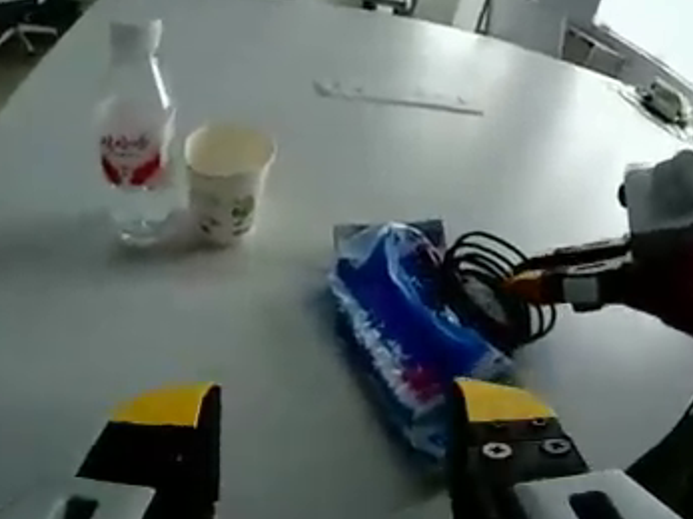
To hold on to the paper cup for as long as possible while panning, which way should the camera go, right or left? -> left
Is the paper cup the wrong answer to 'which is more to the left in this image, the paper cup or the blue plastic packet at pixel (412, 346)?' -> no
